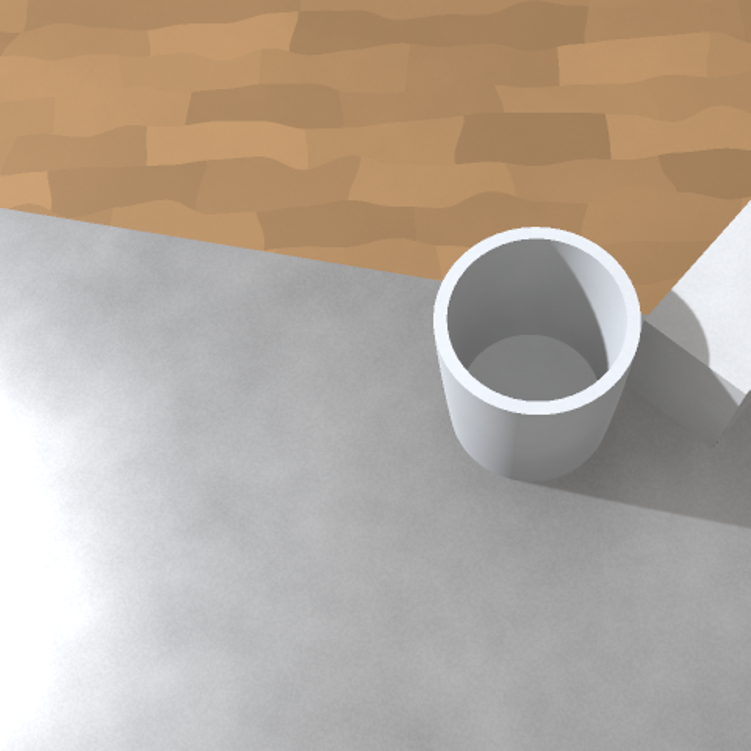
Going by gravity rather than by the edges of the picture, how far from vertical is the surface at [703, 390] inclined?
0 degrees
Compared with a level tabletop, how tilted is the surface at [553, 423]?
90 degrees
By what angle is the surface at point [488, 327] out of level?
88 degrees
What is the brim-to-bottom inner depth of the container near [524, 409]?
0.06 m
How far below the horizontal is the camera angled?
67 degrees
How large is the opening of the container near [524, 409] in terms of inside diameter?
0.04 m
